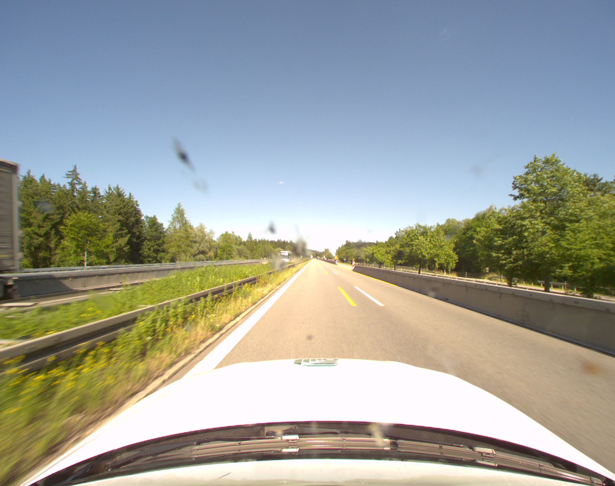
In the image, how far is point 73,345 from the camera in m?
2.98

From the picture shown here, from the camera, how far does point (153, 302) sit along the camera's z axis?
4510 millimetres

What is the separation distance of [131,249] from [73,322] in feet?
240

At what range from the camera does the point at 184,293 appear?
5583 mm

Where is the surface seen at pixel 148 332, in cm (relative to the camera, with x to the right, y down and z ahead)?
(-226, 127, 385)

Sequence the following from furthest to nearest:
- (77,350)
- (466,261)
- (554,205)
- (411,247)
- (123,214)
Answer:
(466,261)
(123,214)
(411,247)
(554,205)
(77,350)

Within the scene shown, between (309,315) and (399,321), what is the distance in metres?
2.33

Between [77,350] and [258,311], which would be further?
[258,311]

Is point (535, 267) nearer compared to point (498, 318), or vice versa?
point (498, 318)

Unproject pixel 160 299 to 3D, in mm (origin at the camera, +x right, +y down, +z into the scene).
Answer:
(-2556, 981, 4717)

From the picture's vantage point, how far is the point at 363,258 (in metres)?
60.7

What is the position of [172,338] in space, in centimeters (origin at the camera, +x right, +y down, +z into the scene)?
(-208, 146, 418)

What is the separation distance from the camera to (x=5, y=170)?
7.43 m

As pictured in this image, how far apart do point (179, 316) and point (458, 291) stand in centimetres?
806

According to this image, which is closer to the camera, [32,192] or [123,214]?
[32,192]

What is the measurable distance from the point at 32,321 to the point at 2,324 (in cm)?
23

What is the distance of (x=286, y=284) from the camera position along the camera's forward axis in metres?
15.7

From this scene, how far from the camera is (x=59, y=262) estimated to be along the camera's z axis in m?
8.84

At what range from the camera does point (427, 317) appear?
6791 millimetres

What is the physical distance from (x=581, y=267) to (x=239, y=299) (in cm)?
1483

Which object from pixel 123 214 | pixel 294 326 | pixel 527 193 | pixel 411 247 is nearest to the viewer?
pixel 294 326

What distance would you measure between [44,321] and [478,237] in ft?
68.9

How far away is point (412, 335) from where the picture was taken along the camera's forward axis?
17.3 feet
